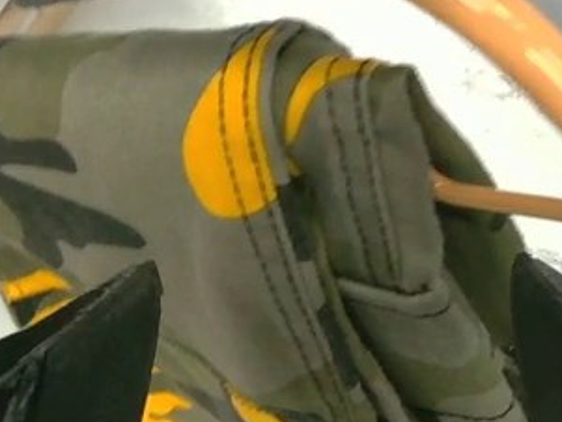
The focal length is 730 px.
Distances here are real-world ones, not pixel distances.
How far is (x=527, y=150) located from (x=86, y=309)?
439 millimetres

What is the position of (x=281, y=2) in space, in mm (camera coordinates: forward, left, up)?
(600, -1, 171)

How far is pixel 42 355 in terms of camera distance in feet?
0.328

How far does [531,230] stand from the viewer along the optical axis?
1.542ft

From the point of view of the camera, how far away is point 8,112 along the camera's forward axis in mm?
224

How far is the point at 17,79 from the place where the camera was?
220mm

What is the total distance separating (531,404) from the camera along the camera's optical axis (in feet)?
0.434

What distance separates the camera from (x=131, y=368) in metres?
0.133

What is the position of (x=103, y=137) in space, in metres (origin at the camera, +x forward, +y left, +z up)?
(0.191, 0.045, 0.019)

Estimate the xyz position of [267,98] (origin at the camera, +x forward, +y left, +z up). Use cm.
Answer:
(15.1, 0.2, 2.3)

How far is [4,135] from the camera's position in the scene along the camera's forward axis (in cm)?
22.7

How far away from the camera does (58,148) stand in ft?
0.683

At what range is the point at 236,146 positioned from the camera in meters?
0.158
